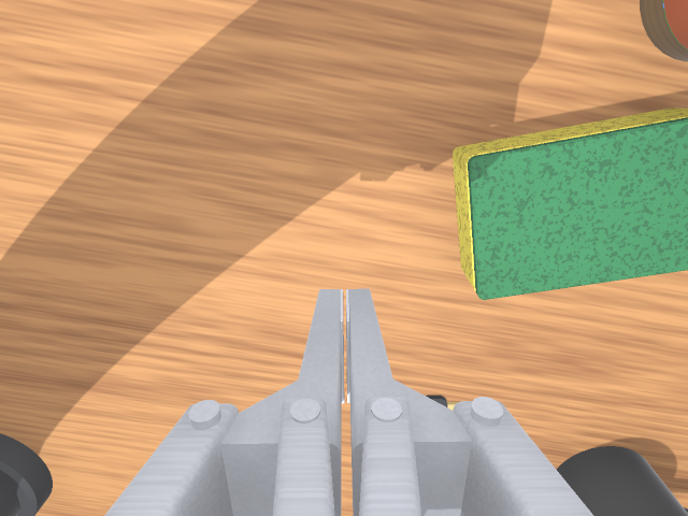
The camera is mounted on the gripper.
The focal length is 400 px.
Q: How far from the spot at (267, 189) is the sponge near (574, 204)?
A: 0.153m
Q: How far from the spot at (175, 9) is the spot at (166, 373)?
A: 0.216m
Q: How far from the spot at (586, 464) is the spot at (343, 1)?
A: 0.329m
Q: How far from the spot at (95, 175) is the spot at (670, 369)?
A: 0.371m
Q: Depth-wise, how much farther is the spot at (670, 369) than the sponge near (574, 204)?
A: 0.079m
